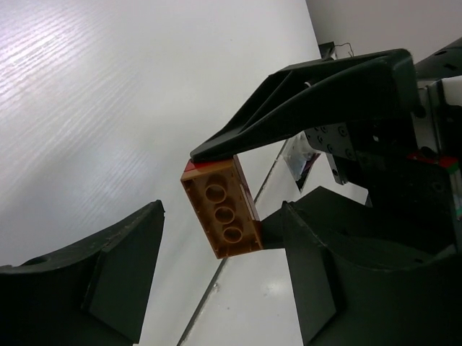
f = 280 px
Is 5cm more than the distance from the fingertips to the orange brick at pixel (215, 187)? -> yes
